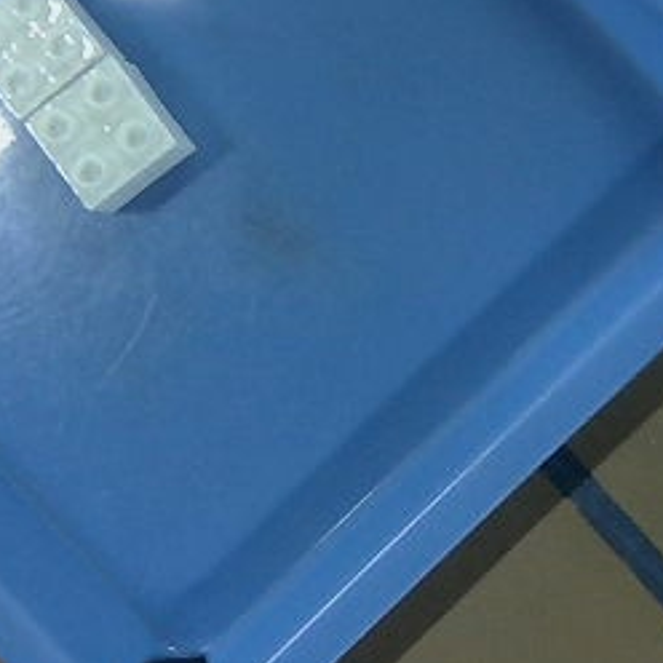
> Does a 2 cm opening suffice to grasp the block at column 108, row 135 across its width? Return a boolean.
False
